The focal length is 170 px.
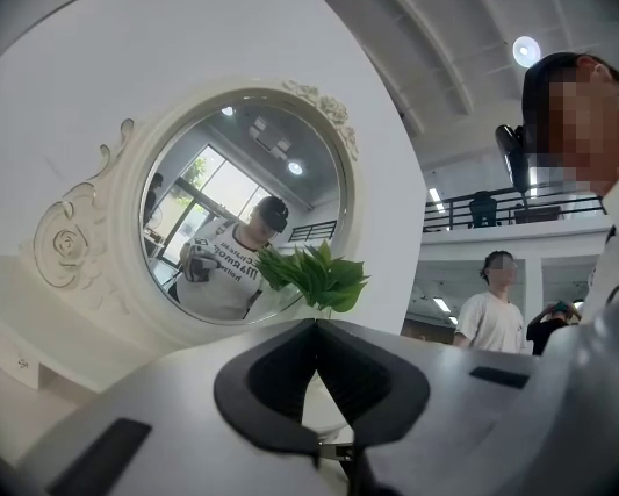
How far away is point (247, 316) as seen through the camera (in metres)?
0.357

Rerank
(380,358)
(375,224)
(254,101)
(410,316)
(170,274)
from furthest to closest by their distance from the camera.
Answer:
1. (410,316)
2. (375,224)
3. (254,101)
4. (170,274)
5. (380,358)

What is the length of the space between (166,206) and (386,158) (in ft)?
2.476

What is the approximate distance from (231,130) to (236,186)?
0.441ft

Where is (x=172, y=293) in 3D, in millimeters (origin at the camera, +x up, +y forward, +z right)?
(-86, 273, -249)

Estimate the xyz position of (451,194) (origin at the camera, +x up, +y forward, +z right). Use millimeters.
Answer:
(1467, 4017, 4035)

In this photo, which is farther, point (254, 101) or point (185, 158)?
point (254, 101)

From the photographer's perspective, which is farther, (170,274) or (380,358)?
(170,274)

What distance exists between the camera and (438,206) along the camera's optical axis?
10.176 feet

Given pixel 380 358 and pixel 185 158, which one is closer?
pixel 380 358

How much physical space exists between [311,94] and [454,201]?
3.624 m

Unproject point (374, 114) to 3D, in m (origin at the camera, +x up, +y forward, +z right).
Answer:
(0.576, 0.609, 0.281)

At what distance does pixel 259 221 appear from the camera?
39.2 centimetres

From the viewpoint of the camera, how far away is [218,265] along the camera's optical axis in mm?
334

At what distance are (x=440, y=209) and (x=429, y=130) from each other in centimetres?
252.7

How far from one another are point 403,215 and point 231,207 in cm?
70.3

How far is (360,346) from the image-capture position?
2.96 inches

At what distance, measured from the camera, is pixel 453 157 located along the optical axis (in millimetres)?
2973

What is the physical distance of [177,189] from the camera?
284 mm

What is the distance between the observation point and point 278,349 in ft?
0.254

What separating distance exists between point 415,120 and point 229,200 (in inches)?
207.37

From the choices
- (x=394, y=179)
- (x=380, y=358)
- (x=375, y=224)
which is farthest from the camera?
(x=394, y=179)

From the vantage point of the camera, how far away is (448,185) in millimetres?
3845
